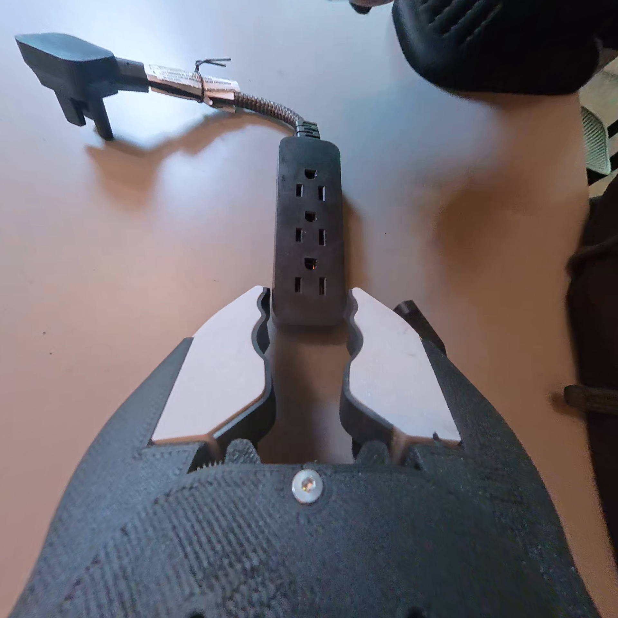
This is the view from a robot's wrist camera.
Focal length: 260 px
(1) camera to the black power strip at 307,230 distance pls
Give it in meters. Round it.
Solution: 0.14 m.
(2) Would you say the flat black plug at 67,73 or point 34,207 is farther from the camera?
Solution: Point 34,207.
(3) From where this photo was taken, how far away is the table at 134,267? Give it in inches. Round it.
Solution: 6 in.
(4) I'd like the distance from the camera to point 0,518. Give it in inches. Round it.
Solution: 5 in.
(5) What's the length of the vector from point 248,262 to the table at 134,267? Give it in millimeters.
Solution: 65 mm.
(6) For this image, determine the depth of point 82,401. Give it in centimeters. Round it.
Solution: 13 cm.
